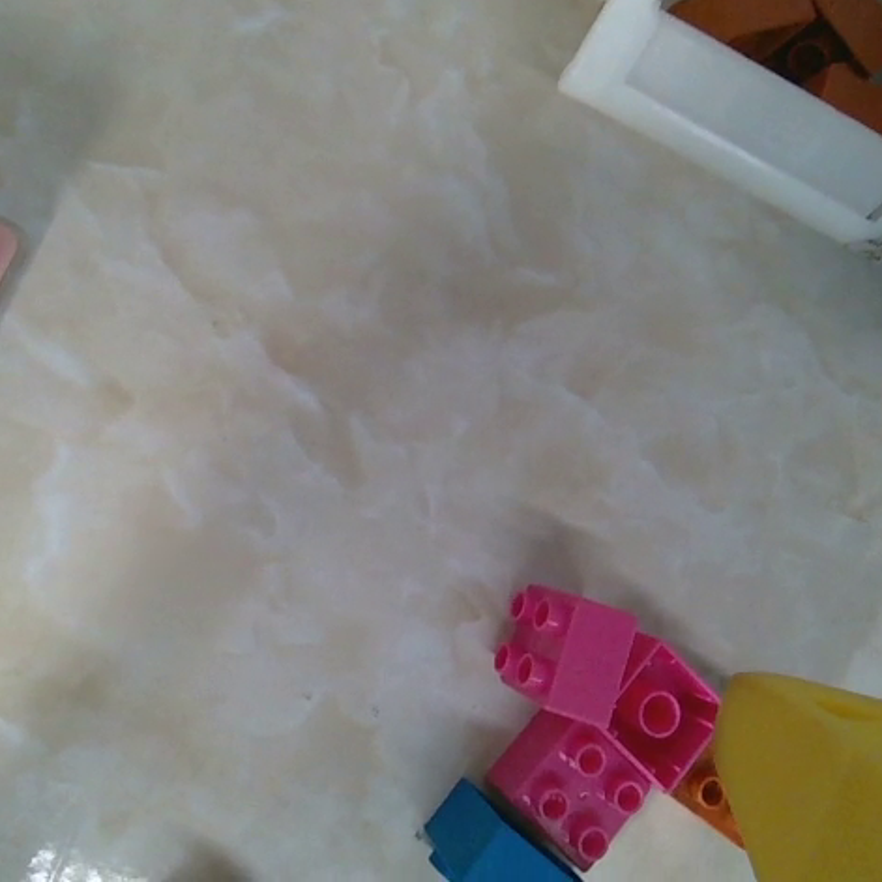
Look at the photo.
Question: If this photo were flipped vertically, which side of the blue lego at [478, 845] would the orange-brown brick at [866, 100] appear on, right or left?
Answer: right

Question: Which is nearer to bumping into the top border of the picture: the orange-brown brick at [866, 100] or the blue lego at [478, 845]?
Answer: the orange-brown brick

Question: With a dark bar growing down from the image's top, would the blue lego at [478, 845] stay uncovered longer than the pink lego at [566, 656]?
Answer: yes

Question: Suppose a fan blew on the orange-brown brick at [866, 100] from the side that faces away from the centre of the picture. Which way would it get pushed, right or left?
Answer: left

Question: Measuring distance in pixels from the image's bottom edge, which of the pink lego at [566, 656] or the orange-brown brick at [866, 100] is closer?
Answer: the pink lego

